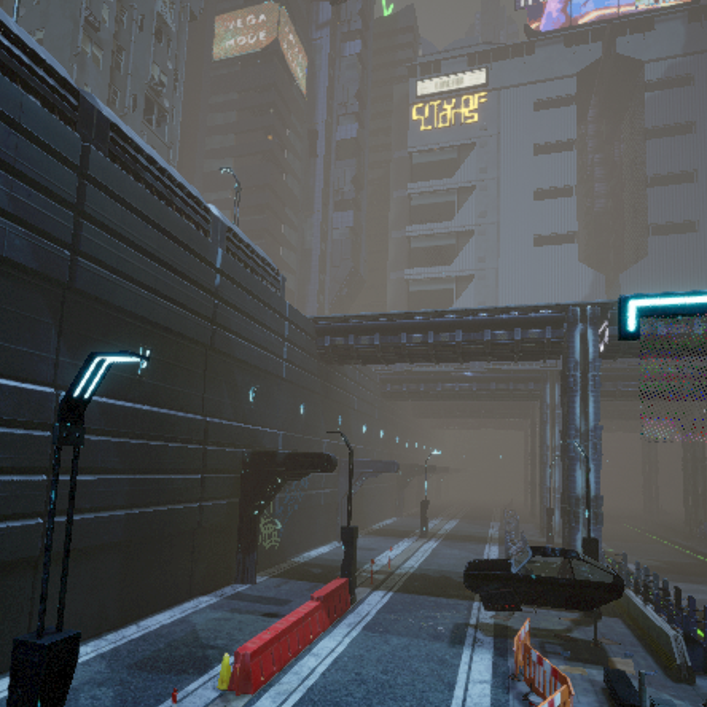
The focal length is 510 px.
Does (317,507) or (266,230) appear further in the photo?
(266,230)

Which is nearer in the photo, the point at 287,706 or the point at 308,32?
the point at 287,706

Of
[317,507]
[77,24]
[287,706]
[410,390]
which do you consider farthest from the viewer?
[410,390]

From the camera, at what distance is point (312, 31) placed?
238 ft

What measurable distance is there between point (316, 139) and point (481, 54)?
2575cm

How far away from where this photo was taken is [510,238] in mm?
66904

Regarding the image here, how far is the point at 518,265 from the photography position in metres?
65.8

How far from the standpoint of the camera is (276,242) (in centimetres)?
6090

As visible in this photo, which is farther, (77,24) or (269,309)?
(77,24)

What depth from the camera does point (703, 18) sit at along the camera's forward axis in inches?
2610

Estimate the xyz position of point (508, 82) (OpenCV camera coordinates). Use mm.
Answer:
(20067, -34744, 71696)

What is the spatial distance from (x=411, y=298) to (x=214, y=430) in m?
54.5

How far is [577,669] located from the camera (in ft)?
36.9

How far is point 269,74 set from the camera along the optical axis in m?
61.4

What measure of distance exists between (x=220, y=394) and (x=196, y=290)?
3774mm

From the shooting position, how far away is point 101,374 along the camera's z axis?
586 cm

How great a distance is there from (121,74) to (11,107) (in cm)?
3135

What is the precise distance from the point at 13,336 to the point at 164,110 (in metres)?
34.0

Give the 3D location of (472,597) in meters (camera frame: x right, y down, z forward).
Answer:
(4.24, 8.80, 17.49)

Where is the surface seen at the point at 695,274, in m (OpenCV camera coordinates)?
(38.28, -8.41, 59.96)

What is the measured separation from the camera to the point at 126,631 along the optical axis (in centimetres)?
1230

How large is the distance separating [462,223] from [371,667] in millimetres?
64309

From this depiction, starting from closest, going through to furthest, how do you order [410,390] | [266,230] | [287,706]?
[287,706]
[410,390]
[266,230]
